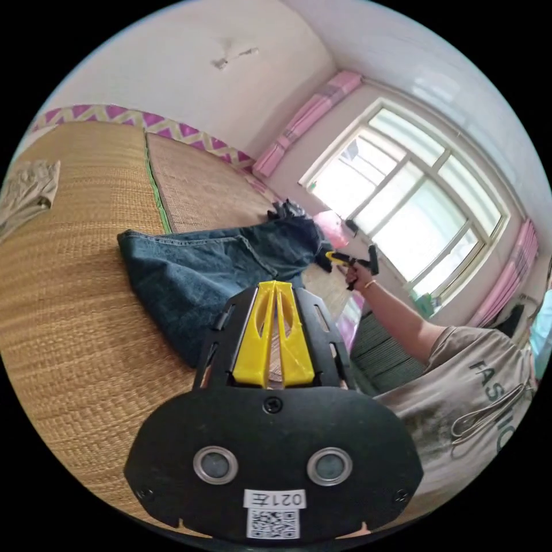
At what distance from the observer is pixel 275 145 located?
161.4 cm

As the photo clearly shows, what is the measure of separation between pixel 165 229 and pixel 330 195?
1.882 m

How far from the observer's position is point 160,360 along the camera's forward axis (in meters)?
0.156

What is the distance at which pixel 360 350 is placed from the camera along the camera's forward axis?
1.505 metres

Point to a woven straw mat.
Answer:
(75, 321)

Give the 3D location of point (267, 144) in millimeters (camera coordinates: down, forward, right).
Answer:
(-1864, 1771, -145)

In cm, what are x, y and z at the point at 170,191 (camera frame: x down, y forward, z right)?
(-29.0, 41.7, -35.2)

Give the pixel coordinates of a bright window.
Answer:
(402, 195)

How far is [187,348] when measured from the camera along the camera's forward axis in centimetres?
18.7

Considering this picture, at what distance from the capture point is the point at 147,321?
17.4cm

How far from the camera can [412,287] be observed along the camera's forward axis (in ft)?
4.473

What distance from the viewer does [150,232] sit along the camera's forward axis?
27.0cm

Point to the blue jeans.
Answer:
(195, 273)

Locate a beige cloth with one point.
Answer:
[29, 192]

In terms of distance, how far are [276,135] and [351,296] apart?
228.0cm

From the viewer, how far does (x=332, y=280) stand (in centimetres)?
83.0

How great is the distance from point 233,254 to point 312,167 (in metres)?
1.857

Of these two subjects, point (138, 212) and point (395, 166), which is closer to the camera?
point (138, 212)

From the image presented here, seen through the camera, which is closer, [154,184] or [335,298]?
[154,184]

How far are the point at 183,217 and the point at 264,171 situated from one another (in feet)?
6.251

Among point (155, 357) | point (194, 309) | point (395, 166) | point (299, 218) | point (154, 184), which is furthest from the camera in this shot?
point (395, 166)
